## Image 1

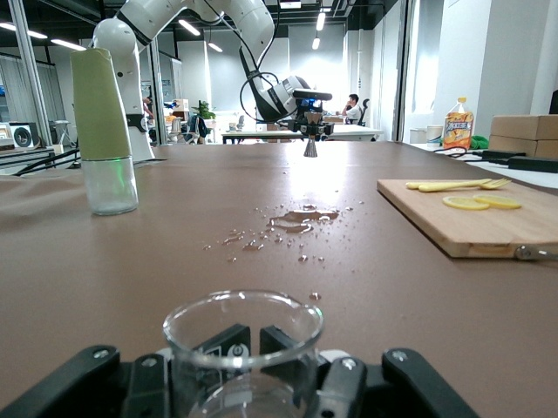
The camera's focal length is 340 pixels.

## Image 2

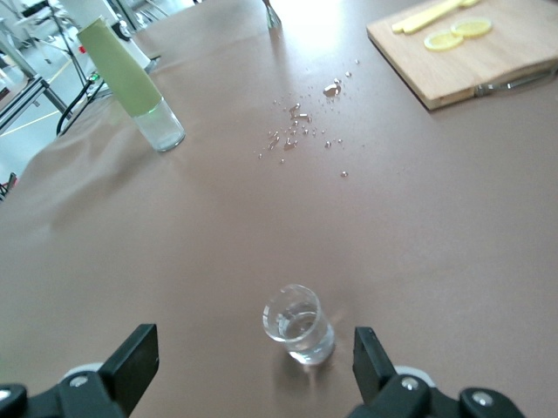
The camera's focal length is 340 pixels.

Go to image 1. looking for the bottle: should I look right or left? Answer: Right.
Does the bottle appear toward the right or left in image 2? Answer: Left.
